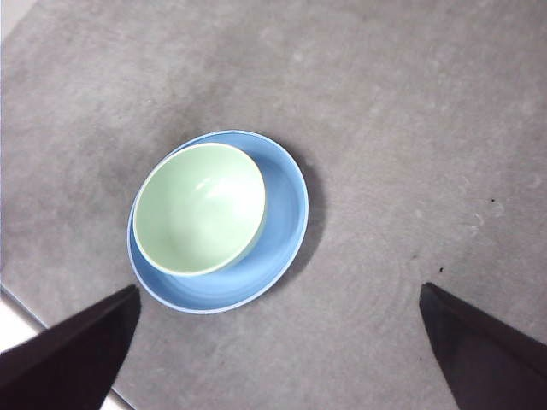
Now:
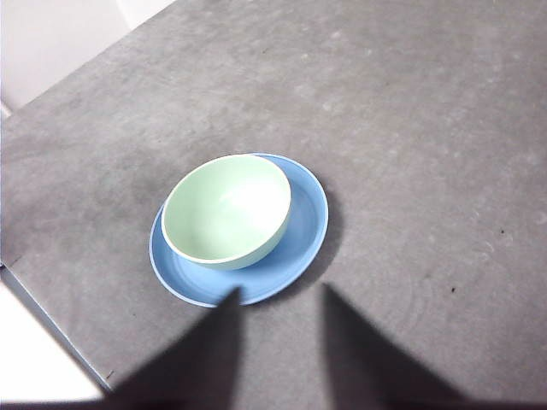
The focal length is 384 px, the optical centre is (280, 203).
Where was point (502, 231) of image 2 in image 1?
[493, 199]
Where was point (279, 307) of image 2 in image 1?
[268, 301]
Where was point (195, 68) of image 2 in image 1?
[144, 16]
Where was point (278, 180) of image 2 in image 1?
[250, 169]
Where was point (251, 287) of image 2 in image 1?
[239, 284]
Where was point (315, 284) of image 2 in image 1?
[302, 273]
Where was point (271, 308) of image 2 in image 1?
[260, 302]
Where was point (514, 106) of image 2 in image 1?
[508, 38]
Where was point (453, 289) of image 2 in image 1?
[441, 269]
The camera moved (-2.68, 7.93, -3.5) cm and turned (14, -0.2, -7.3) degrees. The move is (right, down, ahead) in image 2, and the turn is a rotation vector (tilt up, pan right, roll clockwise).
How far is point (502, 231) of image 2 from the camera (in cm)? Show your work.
Match in image 1: (493, 199)
Lens distortion: small
Without the rotation = (493, 199) rotated by (-14, 0.2, 7.3) degrees = (495, 323)
Disparity in y = 323 − 231 = 92 px
Pixels from centre = 323 − 203 = 120 px
Depth = (focal length × move down − pixels from centre × move ahead) ÷ disparity = (384 × 7.93 − 120 × (-3.5)) ÷ 92 = (3045.12 − (-420)) ÷ 92 = 3465.12 ÷ 92 = 37.7 cm
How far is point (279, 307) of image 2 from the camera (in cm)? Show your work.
Match in image 1: (268, 301)
Lens distortion: small
Without the rotation = (268, 301) rotated by (-14, 0.2, 7.3) degrees = (248, 407)
Disparity in y = 407 − 307 = 100 px
Pixels from centre = 407 − 203 = 204 px
Depth = (focal length × move down − pixels from centre × move ahead) ÷ disparity = (384 × 7.93 − 204 × (-3.5)) ÷ 100 = (3045.12 − (-714)) ÷ 100 = 3759.12 ÷ 100 = 37.6 cm
